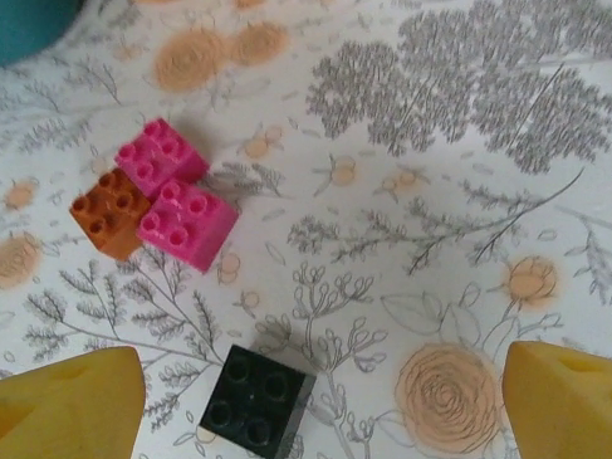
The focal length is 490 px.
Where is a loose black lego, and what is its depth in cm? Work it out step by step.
Location: (258, 400)
Edges: (215, 387), (300, 422)
Apparent size = sqrt((300 - 215)^2 + (422 - 387)^2) = 92 px
Physical size: about 3.4 cm
Depth = focal length * physical size / apparent size = 490 * 3.4 / 92 = 18.1 cm
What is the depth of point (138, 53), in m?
0.295
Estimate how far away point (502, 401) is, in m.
0.180
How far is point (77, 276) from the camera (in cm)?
24.0
